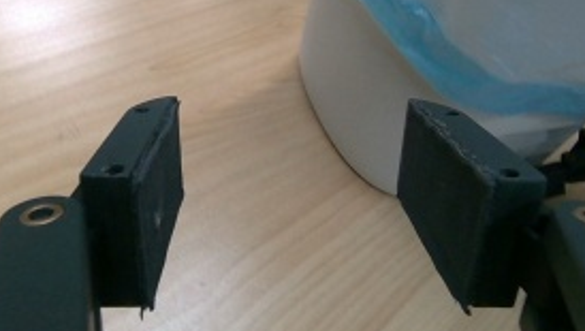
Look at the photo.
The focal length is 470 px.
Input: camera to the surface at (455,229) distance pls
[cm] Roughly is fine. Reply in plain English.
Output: The depth is 9 centimeters.
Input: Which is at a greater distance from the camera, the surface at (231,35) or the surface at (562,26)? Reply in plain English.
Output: The surface at (231,35), by depth.
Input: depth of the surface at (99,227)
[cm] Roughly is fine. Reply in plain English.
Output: 8 centimeters, roughly.
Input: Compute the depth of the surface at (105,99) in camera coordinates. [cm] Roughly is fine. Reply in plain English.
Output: Roughly 31 centimeters from the viewpoint.
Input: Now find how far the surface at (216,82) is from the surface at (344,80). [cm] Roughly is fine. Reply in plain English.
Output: roughly 10 centimeters
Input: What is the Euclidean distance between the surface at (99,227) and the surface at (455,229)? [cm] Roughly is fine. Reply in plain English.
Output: About 6 centimeters apart.
